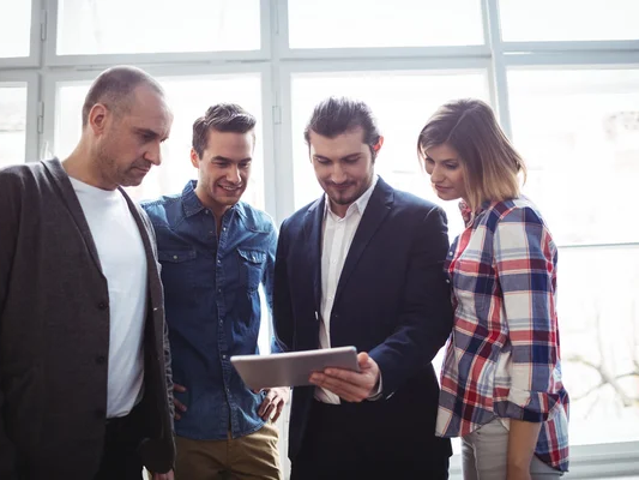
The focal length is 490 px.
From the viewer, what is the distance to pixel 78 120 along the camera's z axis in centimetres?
214

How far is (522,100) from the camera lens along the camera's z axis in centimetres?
215

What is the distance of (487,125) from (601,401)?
1471 millimetres

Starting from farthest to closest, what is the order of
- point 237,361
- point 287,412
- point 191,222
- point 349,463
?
point 287,412, point 191,222, point 349,463, point 237,361

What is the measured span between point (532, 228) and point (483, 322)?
0.26 m

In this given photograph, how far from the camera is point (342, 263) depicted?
1.38m

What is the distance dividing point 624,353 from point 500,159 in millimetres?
1365

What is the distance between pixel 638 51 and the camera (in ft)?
6.91

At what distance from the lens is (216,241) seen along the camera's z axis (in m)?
1.54

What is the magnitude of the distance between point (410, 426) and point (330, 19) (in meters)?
1.75

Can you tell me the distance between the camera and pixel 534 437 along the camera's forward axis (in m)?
1.08

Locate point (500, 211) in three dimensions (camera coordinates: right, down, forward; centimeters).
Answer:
(44, -7, 117)

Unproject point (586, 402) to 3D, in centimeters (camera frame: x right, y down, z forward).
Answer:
(114, 69, 205)

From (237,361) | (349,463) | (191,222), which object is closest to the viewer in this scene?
(237,361)

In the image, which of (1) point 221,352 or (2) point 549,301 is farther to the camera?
(1) point 221,352

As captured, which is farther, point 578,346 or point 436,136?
point 578,346

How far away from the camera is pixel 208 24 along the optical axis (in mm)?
2166

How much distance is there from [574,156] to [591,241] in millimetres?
388

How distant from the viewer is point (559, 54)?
2100 millimetres

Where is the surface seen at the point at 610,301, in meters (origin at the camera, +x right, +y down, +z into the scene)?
(1.26, 0.27, 2.07)

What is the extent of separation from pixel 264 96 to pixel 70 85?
828mm

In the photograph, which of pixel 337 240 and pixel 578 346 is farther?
pixel 578 346

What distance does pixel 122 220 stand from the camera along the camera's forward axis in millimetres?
1332
